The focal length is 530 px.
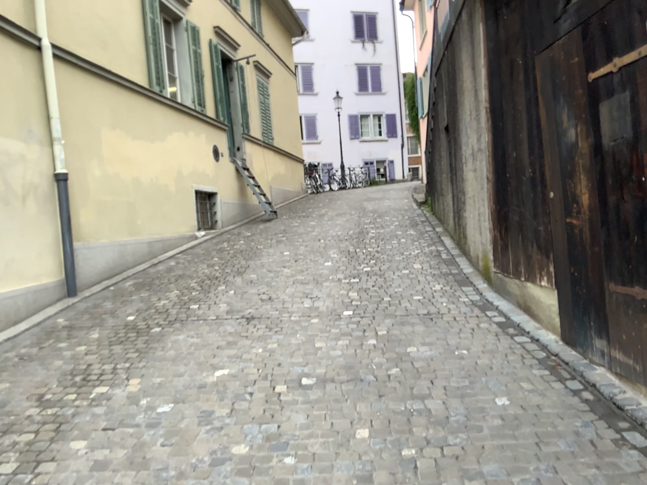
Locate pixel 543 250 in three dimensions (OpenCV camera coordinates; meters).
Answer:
(1.73, 0.06, 4.10)

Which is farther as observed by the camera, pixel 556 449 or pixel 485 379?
pixel 485 379

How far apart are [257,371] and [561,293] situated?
2239 millimetres

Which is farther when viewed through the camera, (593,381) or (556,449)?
(593,381)

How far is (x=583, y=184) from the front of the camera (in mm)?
3408

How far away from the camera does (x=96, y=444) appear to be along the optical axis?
285 centimetres

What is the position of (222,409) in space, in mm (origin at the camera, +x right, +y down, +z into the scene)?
(-573, 998, 3197)

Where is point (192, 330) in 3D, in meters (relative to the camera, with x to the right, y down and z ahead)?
(-1.11, 0.78, 4.71)

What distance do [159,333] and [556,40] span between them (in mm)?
3868

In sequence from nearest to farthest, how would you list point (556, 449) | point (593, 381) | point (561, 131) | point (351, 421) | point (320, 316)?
point (556, 449) → point (351, 421) → point (593, 381) → point (561, 131) → point (320, 316)

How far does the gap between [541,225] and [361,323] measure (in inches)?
65.5

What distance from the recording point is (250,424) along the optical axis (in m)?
3.01

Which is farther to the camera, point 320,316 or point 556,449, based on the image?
point 320,316

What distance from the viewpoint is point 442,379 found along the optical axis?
3.46 metres

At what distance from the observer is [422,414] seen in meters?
3.02

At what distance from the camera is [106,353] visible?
14.1 ft

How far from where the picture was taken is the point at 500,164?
4895 mm

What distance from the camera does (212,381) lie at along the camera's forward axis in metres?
3.60

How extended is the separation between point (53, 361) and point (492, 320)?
362 centimetres

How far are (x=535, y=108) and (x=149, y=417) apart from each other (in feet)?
11.2

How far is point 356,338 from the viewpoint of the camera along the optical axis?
4266mm

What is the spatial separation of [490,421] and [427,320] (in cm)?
171

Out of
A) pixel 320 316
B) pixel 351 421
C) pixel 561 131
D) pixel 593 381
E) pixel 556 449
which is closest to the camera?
pixel 556 449
